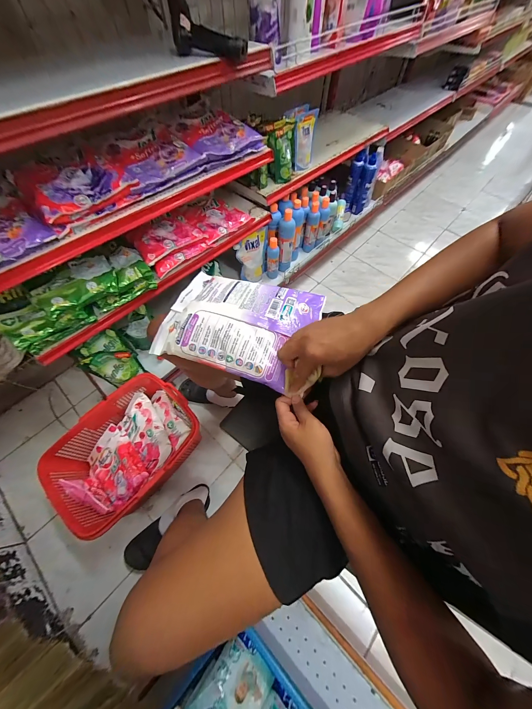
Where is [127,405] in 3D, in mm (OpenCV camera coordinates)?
(-461, 169, 799)

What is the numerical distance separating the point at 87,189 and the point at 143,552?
3.137 ft

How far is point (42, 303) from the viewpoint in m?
0.58

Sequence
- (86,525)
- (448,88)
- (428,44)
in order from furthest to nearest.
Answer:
(448,88) > (428,44) > (86,525)

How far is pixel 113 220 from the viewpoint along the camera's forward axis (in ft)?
1.88

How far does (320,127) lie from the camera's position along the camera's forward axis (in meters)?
1.14

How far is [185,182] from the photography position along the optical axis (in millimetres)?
645

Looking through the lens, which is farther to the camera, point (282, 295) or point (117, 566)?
point (117, 566)

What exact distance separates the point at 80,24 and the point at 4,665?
1368 mm

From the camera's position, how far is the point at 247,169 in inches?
28.61

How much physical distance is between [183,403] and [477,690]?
694 millimetres

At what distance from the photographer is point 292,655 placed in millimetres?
499

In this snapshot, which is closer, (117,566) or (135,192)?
(135,192)

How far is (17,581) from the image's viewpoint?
633 mm

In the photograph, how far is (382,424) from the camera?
27.2 centimetres

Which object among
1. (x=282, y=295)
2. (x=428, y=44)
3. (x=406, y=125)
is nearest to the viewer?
(x=282, y=295)

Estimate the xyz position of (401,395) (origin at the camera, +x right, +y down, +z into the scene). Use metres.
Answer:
(0.151, 0.045, 0.267)

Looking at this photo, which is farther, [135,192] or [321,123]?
[321,123]

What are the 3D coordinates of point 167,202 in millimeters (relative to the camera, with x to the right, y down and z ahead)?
(-257, -400, 629)

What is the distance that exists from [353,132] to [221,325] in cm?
140.9

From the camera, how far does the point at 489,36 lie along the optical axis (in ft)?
4.57

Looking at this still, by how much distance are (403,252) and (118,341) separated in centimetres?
152.0

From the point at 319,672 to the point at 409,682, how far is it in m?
0.44
